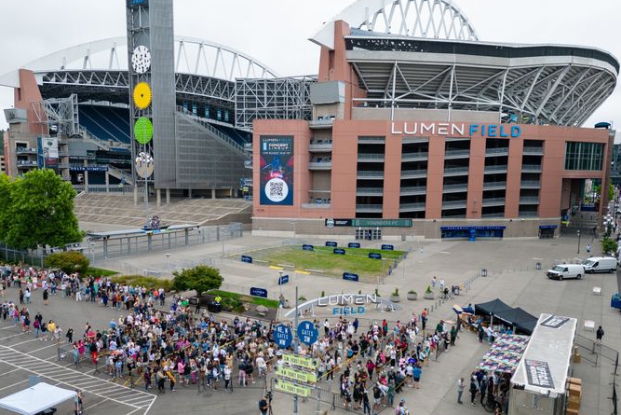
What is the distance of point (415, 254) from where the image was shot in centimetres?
5925

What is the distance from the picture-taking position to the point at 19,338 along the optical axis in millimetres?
27477

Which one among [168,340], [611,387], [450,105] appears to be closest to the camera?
[611,387]

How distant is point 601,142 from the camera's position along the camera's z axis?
78.7 m

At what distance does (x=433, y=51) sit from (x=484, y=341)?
5741 centimetres

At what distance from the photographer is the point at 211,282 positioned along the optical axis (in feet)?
113

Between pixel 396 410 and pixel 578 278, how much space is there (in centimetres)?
3638

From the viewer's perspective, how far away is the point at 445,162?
74.8 m

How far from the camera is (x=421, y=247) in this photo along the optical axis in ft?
211

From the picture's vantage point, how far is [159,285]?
38.6 m

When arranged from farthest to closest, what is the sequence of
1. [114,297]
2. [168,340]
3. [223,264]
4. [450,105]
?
[450,105] > [223,264] > [114,297] > [168,340]

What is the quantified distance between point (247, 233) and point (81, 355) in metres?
51.3

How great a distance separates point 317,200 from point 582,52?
52395 millimetres

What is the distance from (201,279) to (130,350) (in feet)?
38.0

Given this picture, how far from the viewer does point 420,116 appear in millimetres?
75761

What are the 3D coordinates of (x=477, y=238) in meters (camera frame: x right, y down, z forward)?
(26.94, 5.00, 73.38)

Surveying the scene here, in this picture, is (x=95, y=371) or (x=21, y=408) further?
(x=95, y=371)

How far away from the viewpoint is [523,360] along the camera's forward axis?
1706 centimetres

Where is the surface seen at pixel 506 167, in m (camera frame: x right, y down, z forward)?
(31.60, -6.44, 73.75)

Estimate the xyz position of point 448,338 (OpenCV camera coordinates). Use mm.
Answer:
(8288, 7908, 27127)

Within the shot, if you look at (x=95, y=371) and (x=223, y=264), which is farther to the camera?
(x=223, y=264)

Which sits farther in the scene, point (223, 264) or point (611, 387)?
point (223, 264)

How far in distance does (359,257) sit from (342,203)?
54.8 ft
